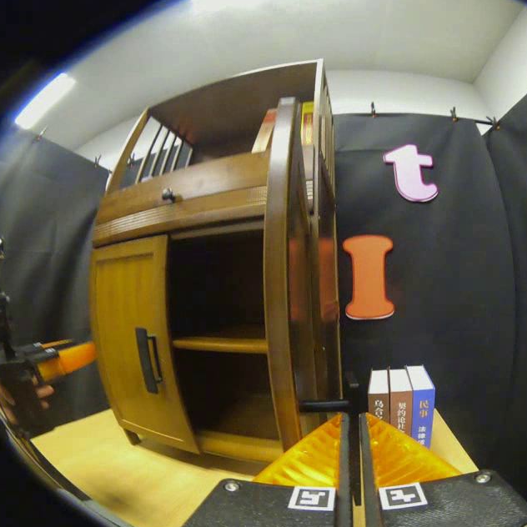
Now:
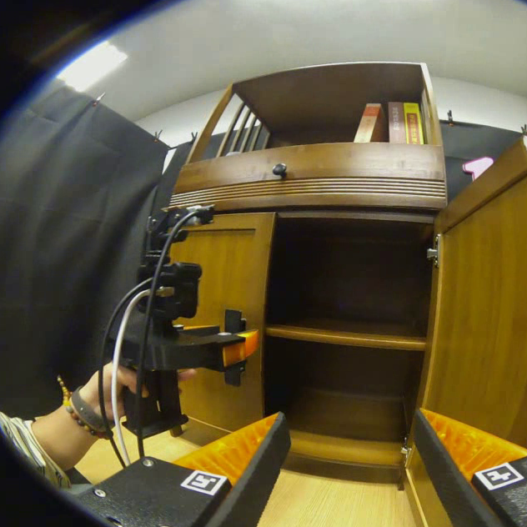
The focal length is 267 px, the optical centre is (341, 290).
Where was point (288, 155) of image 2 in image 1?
[181, 177]
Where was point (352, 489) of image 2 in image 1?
hidden
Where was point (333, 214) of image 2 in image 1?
[213, 230]
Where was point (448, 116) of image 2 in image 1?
[370, 108]
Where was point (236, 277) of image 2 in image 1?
[144, 298]
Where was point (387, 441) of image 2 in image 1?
hidden
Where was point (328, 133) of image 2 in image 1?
[244, 142]
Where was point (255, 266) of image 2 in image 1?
[155, 286]
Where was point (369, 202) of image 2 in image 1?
[241, 213]
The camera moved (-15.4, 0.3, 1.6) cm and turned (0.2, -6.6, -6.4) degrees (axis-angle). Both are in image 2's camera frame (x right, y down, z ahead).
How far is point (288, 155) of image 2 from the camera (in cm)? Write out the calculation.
Match in image 1: (181, 177)
Lens distortion: too large to triangulate
Estimated depth ≈ 46.3 cm
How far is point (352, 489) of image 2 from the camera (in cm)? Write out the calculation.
Match in image 1: hidden, so can't triangulate
Estimated depth ≈ 42.9 cm
